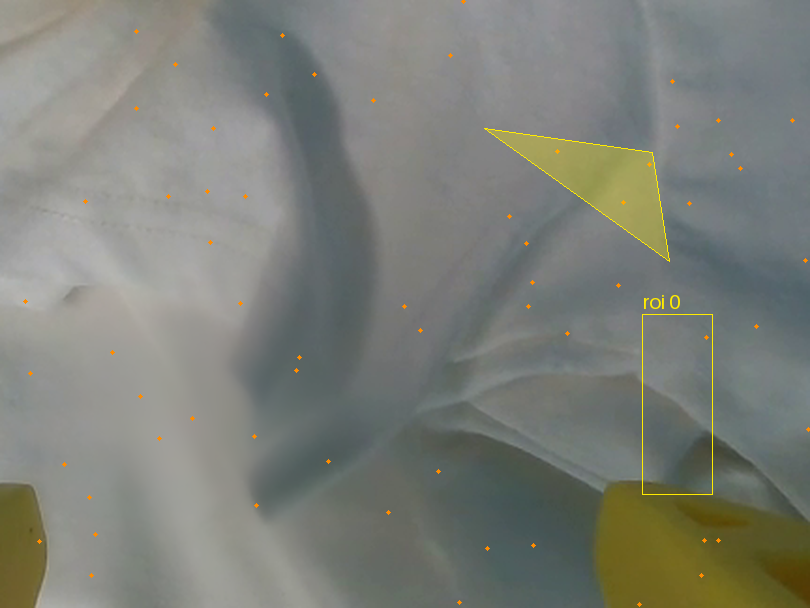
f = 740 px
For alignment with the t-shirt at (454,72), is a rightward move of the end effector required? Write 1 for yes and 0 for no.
1
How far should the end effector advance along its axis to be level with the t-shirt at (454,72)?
Roughly 0.075 m.
